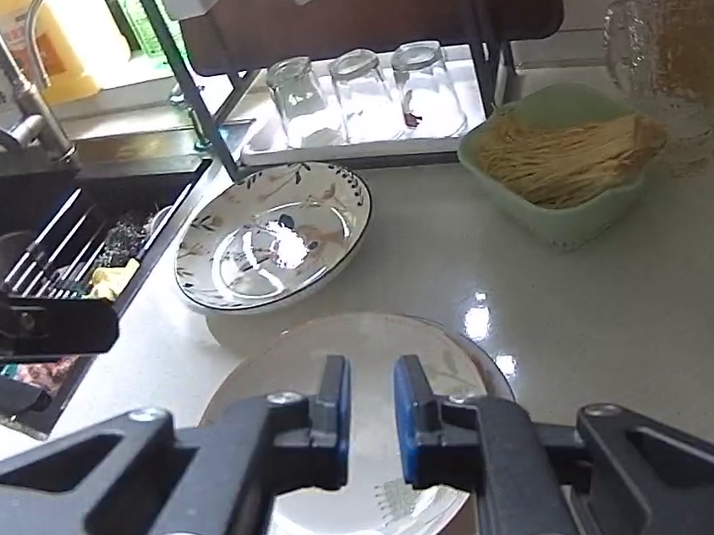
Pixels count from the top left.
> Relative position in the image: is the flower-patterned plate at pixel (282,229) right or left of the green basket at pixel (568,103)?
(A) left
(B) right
(A) left
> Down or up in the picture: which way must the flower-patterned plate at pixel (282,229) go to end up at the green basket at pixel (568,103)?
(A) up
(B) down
(A) up
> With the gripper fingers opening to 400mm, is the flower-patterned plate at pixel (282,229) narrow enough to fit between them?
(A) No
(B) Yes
(B) Yes
